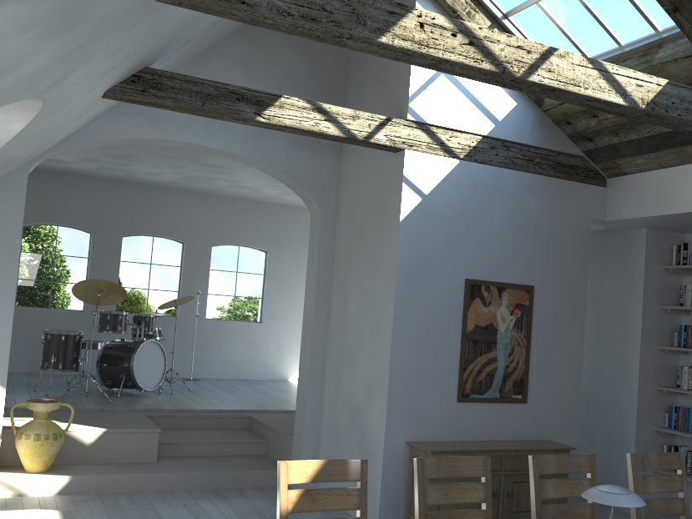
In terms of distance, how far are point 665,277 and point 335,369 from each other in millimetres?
3409

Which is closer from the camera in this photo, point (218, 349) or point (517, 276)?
point (517, 276)

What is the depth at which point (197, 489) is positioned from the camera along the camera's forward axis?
679 cm

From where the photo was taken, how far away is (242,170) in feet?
31.6

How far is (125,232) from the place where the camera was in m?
11.4

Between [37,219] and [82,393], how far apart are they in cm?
322

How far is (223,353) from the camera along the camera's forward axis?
11939 millimetres

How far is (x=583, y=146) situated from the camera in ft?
22.3

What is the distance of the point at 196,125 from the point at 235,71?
640mm

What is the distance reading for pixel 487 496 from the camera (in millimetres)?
3905

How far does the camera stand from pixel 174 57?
5702mm

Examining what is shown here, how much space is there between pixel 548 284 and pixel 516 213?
0.72 metres

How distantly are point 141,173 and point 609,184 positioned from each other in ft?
21.0

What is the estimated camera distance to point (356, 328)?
6.57 m

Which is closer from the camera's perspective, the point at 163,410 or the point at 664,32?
the point at 664,32

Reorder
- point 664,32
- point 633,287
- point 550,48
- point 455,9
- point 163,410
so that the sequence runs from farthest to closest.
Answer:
point 163,410, point 633,287, point 455,9, point 664,32, point 550,48

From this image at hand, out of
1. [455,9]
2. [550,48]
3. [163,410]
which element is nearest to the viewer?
[550,48]

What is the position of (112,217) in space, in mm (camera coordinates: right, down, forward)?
(-3532, -636, 11287)

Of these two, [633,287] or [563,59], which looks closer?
[563,59]

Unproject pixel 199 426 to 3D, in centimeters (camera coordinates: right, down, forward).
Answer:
(-162, 185, 820)

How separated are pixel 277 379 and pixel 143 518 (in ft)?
21.5

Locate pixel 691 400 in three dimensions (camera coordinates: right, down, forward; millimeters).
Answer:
(3387, 1378, 7159)

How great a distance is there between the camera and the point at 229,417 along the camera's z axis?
8.34 meters
